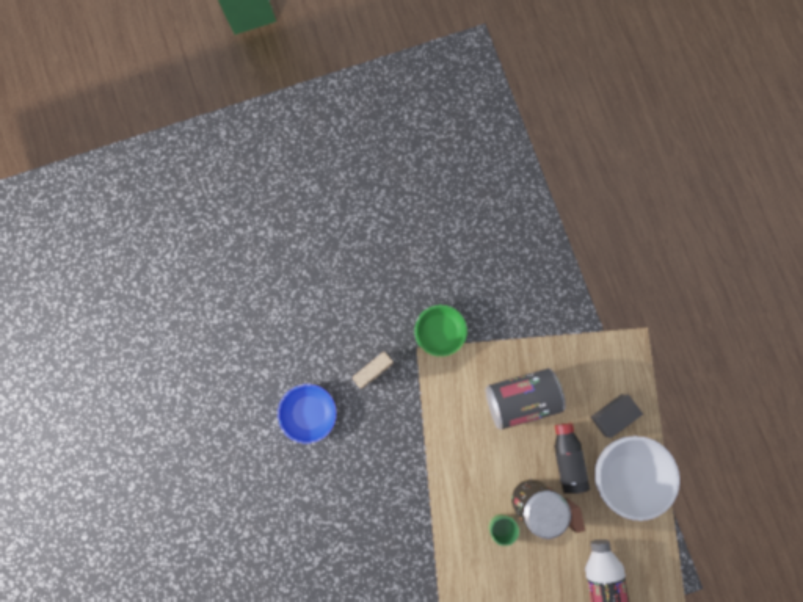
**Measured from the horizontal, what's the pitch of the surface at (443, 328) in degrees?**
0

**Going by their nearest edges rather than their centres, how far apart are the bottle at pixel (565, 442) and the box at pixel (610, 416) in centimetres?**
3.5

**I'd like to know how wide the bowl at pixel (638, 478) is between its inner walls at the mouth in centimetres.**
11.8

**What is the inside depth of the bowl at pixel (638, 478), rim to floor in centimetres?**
5.2

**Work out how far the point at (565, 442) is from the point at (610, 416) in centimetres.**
8.6

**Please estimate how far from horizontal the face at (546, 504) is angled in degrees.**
1

